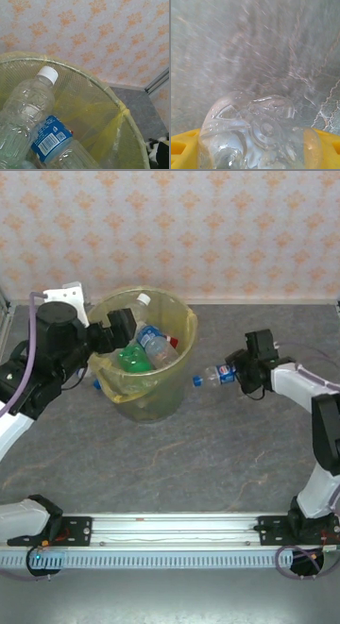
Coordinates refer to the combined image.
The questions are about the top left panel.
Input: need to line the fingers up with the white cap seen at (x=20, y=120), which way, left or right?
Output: left
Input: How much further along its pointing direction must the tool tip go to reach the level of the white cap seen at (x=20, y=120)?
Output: 12.0cm
